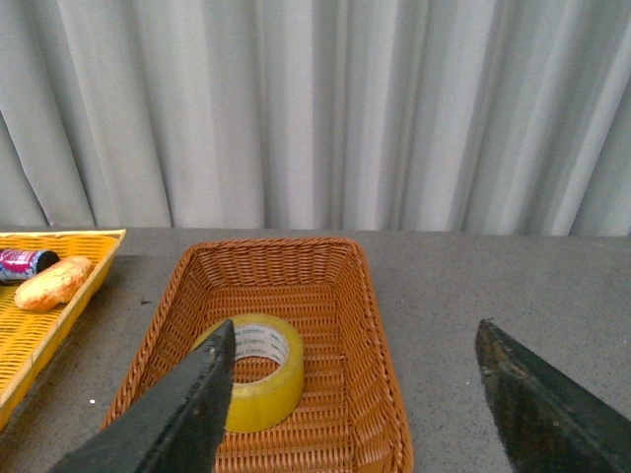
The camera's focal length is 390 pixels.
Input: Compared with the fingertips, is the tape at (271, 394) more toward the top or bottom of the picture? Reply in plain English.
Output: The tape at (271, 394) is nearer the bottom of the picture than the fingertips.
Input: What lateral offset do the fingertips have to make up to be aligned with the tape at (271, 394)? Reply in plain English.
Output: The lateral move that lines the hand up with the tape at (271, 394) is 47 mm to the left.
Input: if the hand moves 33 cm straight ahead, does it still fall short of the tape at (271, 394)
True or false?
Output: False
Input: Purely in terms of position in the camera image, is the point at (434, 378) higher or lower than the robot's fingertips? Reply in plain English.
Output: The point at (434, 378) is lower in the camera image.
